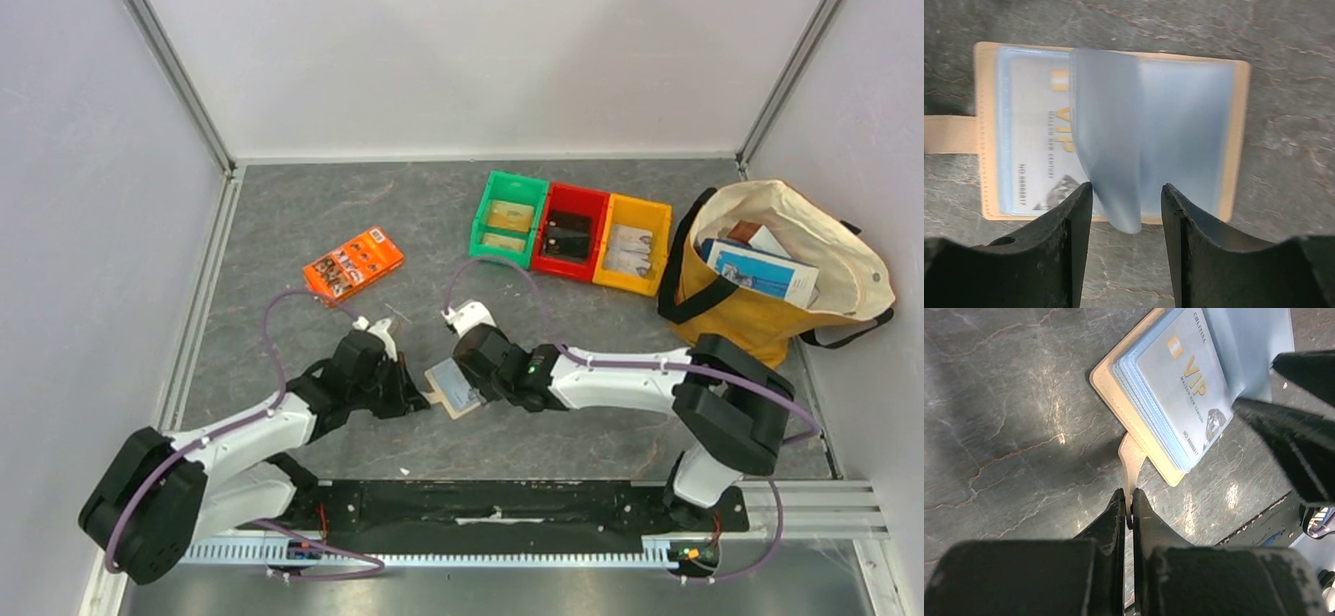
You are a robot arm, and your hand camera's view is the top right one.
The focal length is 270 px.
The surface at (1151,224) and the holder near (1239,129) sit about 84 mm from each other.
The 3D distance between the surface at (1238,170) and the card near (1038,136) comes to 129 mm.
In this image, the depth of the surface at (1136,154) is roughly 164 mm.
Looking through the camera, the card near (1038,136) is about 159 mm away.
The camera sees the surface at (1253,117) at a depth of 173 mm.
